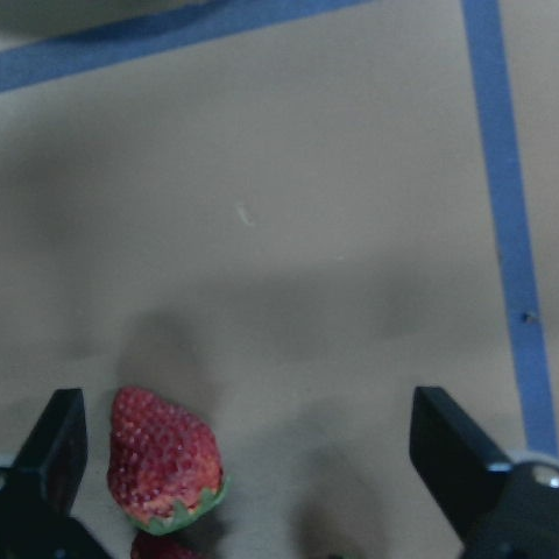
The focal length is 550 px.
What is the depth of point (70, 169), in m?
0.146
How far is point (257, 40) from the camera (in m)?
0.141
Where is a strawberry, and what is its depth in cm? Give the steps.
Location: (164, 478)
Endpoints: (163, 534), (172, 404)
Apparent span = √((172 - 163)² + (534 - 404)²) = 130 px
Physical span ≈ 3.2 cm
Distance = focal length × physical span / apparent span = 550 × 3.2 / 130 = 13.5 cm
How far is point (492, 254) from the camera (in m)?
0.153
